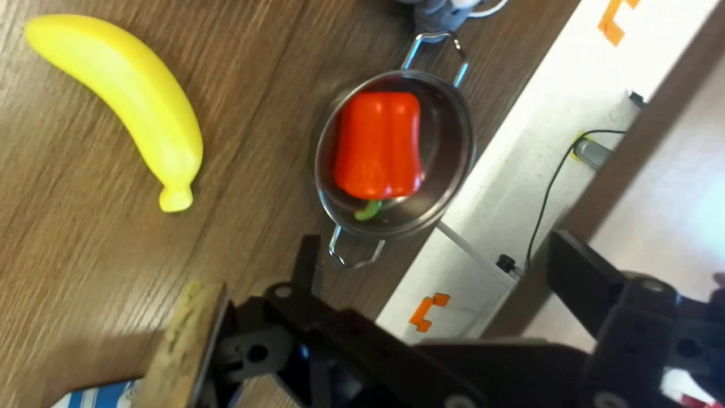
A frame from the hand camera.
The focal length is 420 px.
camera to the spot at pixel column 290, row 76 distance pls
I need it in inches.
Roughly 9 in.
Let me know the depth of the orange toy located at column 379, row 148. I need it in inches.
Roughly 9 in.
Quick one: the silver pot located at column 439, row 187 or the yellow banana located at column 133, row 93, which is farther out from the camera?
The silver pot.
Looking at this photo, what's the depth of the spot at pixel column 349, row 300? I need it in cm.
Roughly 31 cm.
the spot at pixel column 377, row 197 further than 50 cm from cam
No.
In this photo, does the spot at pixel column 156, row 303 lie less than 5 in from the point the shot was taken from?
No.
